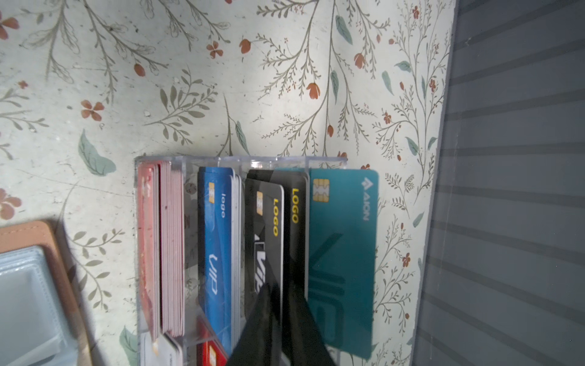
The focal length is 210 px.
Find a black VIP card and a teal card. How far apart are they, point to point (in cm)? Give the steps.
Black VIP card: pixel (263, 193), depth ≈ 9.9 cm
Teal card: pixel (344, 189), depth ≈ 10.2 cm
Difference across the image ≈ 4.0 cm
Depth difference = 10.2 − 9.9 = 0.3 cm
Total distance = √(difference across the image² + depth difference²) = √(4.0² + 0.3²) = 4.0 cm
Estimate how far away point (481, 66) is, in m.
0.317
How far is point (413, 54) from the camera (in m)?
0.275
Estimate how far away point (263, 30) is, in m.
0.181
